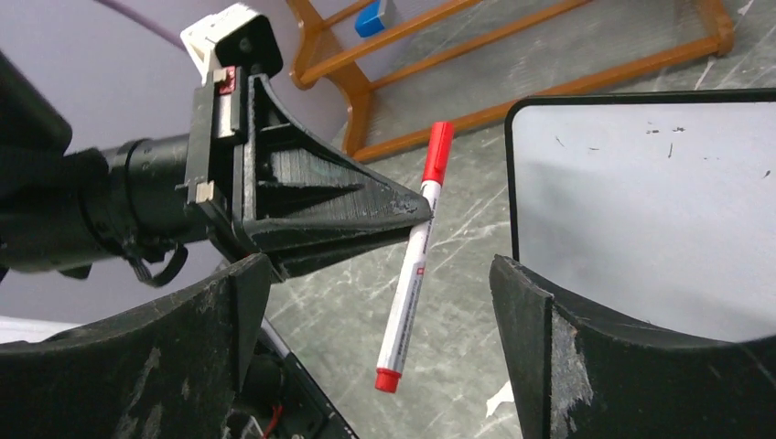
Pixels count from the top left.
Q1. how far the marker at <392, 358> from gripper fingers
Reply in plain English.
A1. The marker at <392, 358> is located 0.039 m from the end effector's fingertips.

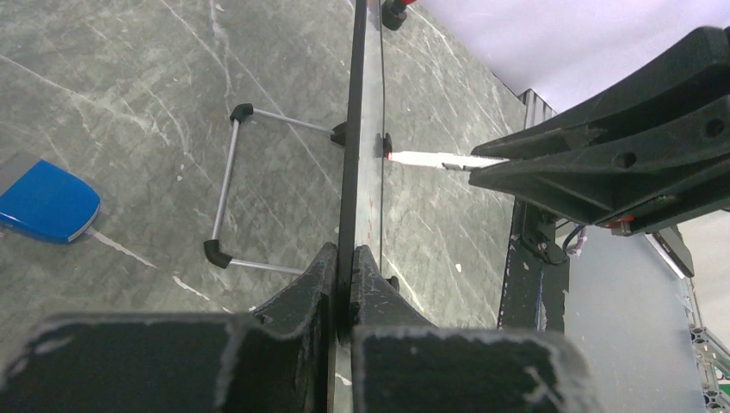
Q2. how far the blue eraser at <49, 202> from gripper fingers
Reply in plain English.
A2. The blue eraser at <49, 202> is located 0.204 m from the end effector's fingertips.

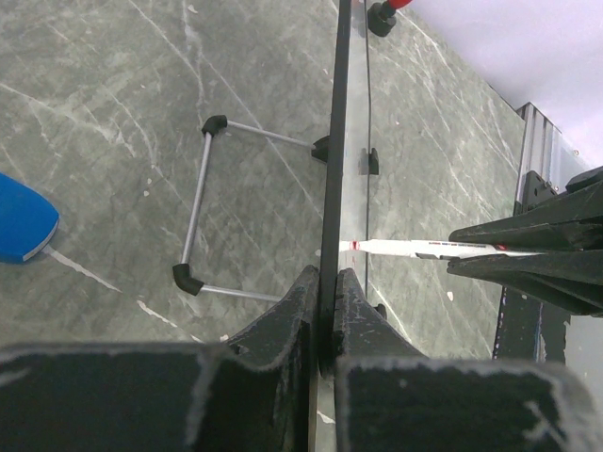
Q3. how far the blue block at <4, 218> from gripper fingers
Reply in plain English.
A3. The blue block at <4, 218> is located 0.204 m from the end effector's fingertips.

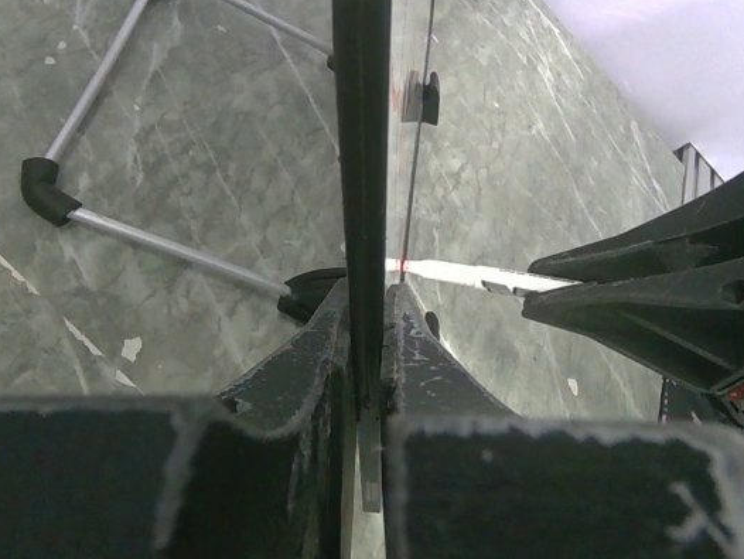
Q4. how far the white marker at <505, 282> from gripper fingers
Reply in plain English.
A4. The white marker at <505, 282> is located 0.108 m from the end effector's fingertips.

